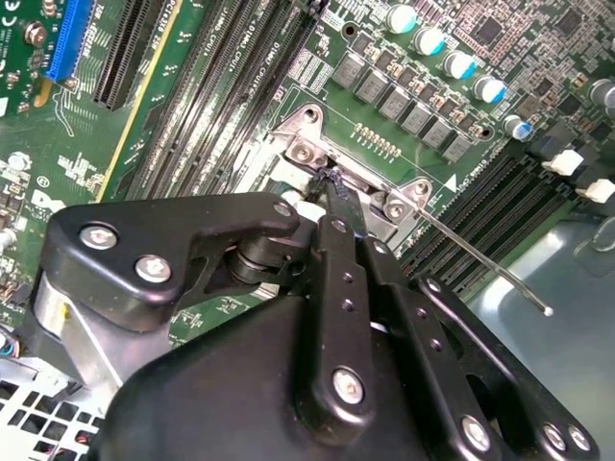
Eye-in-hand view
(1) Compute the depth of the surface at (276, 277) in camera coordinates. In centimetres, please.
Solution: 11.7
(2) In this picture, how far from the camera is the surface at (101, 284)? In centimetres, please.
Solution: 6.6
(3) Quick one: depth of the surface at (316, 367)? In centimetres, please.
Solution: 6.5
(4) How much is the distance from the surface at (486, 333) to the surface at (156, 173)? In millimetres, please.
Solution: 136
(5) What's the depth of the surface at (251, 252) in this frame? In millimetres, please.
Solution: 111
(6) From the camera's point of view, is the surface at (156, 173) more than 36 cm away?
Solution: No.
